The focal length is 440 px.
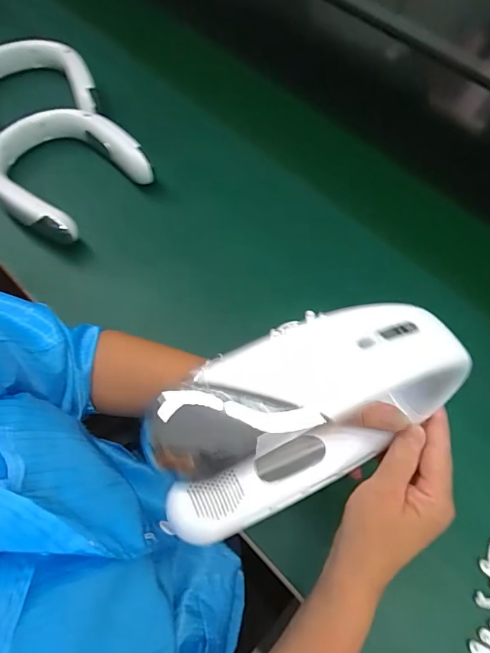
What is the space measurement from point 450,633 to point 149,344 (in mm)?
390

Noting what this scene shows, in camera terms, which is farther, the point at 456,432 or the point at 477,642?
the point at 456,432

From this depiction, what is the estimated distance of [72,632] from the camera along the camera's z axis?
0.799 feet

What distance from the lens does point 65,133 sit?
63.9cm

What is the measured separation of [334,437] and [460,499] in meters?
0.201

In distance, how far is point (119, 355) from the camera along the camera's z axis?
43.9 centimetres

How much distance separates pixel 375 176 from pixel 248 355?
0.546 metres

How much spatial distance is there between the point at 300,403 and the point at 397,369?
54 millimetres

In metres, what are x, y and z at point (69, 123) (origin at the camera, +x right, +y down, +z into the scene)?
(-0.248, -0.287, 0.629)

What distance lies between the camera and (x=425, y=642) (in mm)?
412

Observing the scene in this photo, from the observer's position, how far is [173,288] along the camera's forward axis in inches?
31.16

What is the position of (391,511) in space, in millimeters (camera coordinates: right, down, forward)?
(102, 129, 311)

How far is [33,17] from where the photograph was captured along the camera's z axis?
0.794m

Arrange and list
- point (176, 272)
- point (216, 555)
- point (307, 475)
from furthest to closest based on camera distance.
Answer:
point (176, 272)
point (216, 555)
point (307, 475)

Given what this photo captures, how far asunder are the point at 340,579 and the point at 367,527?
0.040m

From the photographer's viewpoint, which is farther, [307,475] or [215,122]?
[215,122]

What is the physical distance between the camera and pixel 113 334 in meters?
0.441

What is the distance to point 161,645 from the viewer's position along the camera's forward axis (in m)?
0.306

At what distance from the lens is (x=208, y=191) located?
67.7 cm

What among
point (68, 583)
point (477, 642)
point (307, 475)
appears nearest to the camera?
point (68, 583)

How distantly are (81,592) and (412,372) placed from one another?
0.752 feet

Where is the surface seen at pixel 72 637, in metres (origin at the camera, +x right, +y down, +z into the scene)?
(-0.094, 0.169, 0.242)

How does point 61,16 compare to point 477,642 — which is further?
point 61,16
